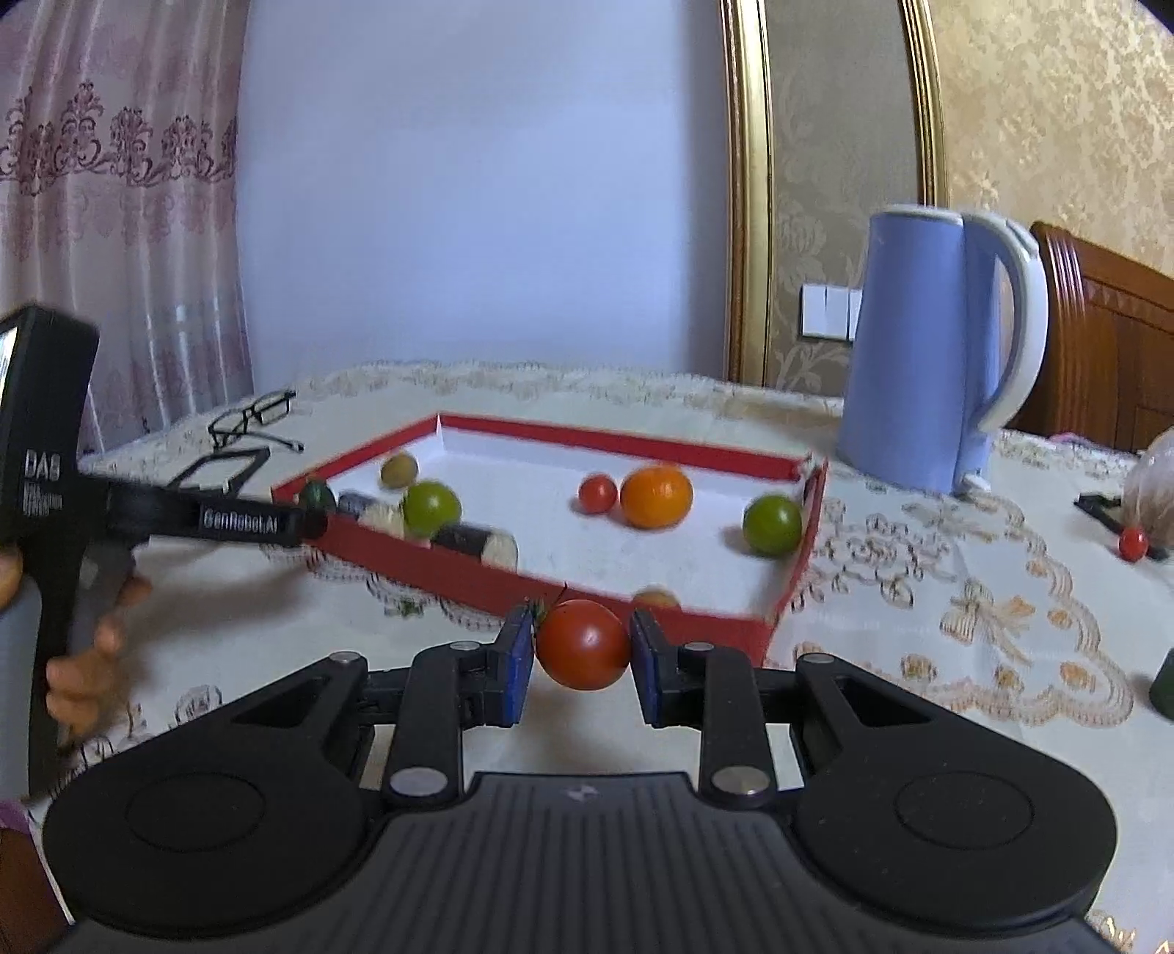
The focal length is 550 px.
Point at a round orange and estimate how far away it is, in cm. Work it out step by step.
Location: (654, 494)
Endpoints: (620, 499), (692, 494)
Size in the image = √((692 - 620)² + (499 - 494)²) = 72 px
Real size ≈ 4.4 cm
Distance = focal length · real size / size in the image = 550 · 4.4 / 72 = 33.6 cm
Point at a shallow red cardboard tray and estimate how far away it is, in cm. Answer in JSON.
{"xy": [458, 577], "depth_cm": 25.4}
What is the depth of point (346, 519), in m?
0.287
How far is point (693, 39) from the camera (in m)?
0.793
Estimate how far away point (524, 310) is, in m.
1.086
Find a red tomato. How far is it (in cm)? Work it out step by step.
Location: (580, 643)
Endpoints: (582, 599), (582, 690)
Size in the image = 690 - 599 = 91 px
Real size ≈ 2.3 cm
Distance = focal length · real size / size in the image = 550 · 2.3 / 91 = 13.9 cm
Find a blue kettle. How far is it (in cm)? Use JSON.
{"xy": [927, 395], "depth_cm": 36.7}
